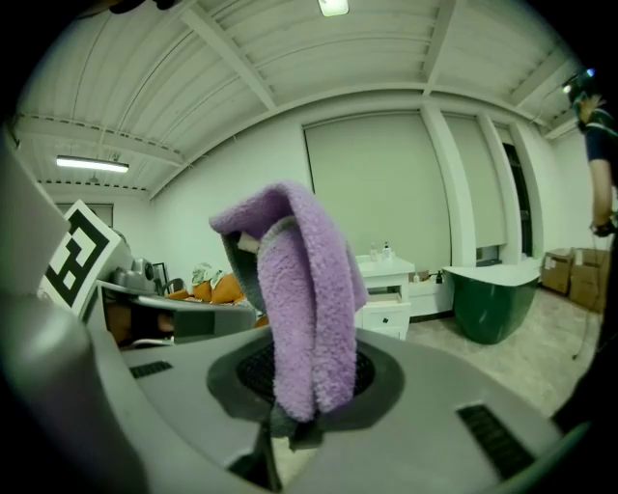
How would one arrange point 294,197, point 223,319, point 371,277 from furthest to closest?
1. point 371,277
2. point 223,319
3. point 294,197

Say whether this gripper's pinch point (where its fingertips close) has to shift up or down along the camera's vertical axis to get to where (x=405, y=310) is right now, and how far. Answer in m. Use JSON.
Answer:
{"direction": "down", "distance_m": 0.300}

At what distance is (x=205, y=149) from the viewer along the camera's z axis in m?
1.635

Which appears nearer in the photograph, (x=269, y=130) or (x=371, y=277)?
(x=371, y=277)

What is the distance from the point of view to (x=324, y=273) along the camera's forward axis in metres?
0.060

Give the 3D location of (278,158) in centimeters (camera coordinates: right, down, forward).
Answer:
(-36.8, -104.4, 151.3)

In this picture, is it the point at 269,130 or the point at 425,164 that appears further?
the point at 269,130

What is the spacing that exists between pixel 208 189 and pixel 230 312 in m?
2.475

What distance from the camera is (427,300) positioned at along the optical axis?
123.6cm

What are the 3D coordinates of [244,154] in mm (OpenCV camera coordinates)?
(-864, -1238, 1632)

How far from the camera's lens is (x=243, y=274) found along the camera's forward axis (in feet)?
0.357

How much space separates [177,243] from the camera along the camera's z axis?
2163 millimetres

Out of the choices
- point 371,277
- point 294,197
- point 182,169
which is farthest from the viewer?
point 182,169

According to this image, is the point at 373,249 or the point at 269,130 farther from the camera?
the point at 269,130

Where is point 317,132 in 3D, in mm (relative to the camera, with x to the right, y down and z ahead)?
(85, -1442, 1528)

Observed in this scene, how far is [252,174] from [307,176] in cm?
70.7

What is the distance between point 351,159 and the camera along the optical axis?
1.474m

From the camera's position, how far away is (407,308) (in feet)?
2.311

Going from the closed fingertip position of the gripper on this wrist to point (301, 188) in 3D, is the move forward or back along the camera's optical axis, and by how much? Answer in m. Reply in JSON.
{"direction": "back", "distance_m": 0.025}

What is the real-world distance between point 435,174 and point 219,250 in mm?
2898

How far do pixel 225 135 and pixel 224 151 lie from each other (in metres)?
0.256

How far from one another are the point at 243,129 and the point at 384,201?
2.100m

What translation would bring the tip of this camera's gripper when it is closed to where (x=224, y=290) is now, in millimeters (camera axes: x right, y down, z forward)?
(-1012, 451, 1443)

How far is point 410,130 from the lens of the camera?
1250mm

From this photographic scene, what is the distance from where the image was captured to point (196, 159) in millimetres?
1893

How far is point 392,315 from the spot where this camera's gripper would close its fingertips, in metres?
0.861

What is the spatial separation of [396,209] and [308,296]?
5.606 feet
